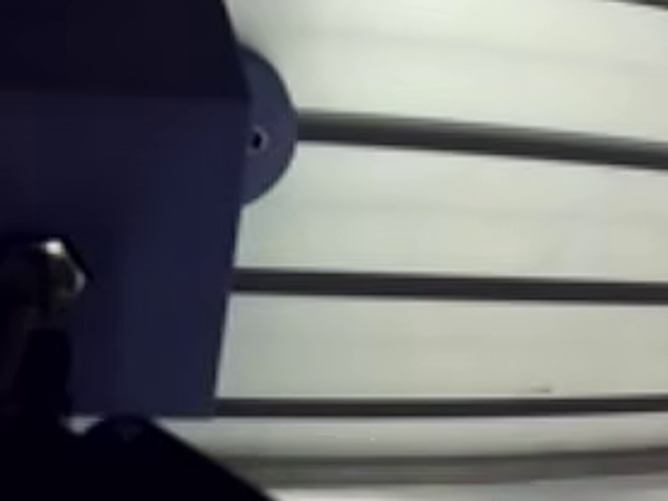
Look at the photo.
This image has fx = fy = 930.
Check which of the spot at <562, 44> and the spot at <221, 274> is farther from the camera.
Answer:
The spot at <562, 44>.
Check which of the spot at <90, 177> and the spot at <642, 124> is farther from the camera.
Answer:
The spot at <642, 124>.
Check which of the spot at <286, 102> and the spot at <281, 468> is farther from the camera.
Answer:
The spot at <281, 468>.
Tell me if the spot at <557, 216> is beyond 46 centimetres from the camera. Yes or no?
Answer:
No.
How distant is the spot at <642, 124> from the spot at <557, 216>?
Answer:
3.8 centimetres.
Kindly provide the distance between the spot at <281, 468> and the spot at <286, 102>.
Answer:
13.9 centimetres.
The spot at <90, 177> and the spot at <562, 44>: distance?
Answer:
14.0 centimetres.
